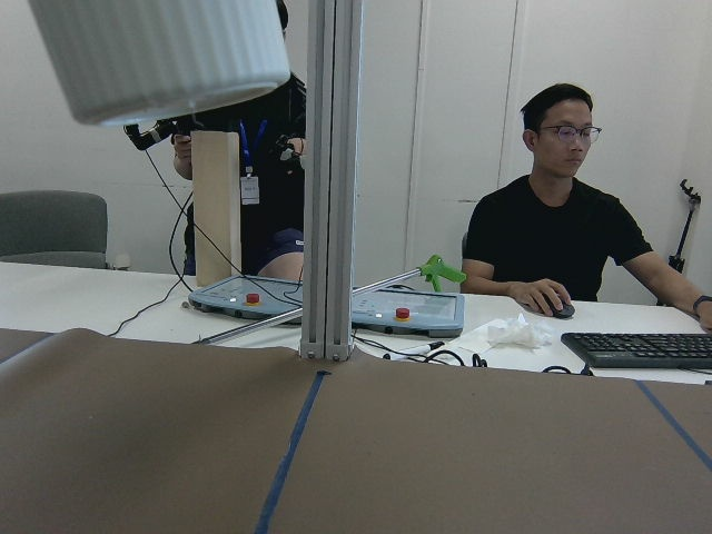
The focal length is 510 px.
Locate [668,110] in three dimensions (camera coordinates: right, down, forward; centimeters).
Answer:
(142.0, -70.7, 234.4)

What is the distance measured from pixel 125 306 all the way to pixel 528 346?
2.873 feet

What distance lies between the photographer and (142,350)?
68.6 centimetres

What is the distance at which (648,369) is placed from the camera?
3.095 ft

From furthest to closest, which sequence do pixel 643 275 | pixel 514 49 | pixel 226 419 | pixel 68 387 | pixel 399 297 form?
1. pixel 514 49
2. pixel 643 275
3. pixel 399 297
4. pixel 68 387
5. pixel 226 419

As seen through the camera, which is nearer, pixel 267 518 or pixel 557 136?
pixel 267 518

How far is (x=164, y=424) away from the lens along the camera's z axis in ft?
1.702

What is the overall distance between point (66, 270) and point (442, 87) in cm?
175.6

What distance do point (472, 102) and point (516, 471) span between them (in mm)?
2184

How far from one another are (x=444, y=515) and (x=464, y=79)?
2.273 metres

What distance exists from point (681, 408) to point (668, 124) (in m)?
2.211

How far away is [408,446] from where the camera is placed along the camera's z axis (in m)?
0.500

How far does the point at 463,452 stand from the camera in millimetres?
493

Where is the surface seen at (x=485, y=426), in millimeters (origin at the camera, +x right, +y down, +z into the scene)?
(134, 169, 539)

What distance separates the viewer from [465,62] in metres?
2.358

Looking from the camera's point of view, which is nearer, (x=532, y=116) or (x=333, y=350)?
(x=333, y=350)

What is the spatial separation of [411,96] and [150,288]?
159.9 cm

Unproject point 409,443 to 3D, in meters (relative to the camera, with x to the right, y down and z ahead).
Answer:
(0.051, 0.175, 0.504)

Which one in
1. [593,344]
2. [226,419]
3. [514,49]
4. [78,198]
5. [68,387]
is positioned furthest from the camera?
[514,49]

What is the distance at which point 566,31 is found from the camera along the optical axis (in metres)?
2.299

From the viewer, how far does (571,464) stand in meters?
0.480

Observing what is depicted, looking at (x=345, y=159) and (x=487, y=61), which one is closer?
(x=345, y=159)

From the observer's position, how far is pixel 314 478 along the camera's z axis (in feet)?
1.463
